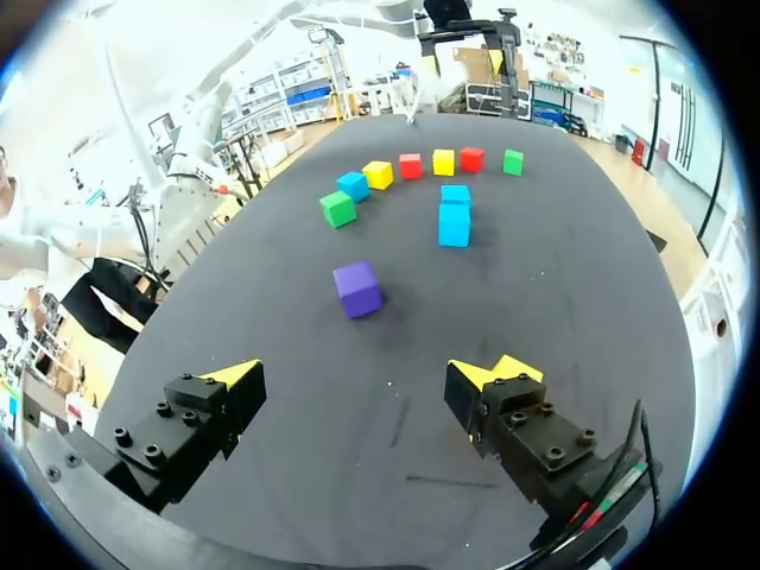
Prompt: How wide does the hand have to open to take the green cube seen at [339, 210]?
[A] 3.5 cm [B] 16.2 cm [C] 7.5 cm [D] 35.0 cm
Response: [A] 3.5 cm

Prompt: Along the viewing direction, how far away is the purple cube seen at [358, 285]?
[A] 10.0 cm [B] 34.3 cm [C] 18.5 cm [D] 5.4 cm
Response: [C] 18.5 cm

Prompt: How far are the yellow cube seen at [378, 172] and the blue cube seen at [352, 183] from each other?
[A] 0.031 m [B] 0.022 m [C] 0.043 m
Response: [C] 0.043 m

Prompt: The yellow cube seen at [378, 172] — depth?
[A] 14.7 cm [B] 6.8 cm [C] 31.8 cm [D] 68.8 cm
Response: [C] 31.8 cm

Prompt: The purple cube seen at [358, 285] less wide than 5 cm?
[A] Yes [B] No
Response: [A] Yes

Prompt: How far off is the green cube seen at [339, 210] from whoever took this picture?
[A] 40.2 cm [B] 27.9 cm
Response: [B] 27.9 cm

